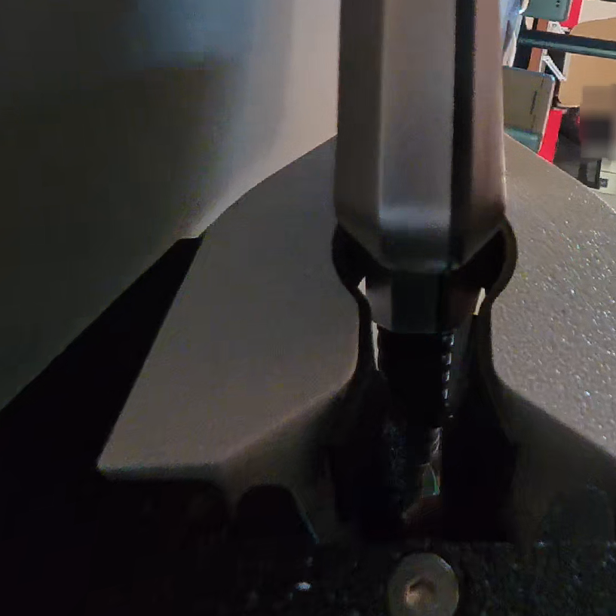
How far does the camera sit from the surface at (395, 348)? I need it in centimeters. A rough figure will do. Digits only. 9
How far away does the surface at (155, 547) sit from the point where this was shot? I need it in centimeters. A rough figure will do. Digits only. 7
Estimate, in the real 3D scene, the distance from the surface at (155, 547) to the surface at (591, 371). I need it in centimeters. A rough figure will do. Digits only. 5
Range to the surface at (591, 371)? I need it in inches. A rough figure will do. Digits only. 3
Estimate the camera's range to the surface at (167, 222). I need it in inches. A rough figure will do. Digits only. 4
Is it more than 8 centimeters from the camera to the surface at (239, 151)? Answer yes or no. Yes
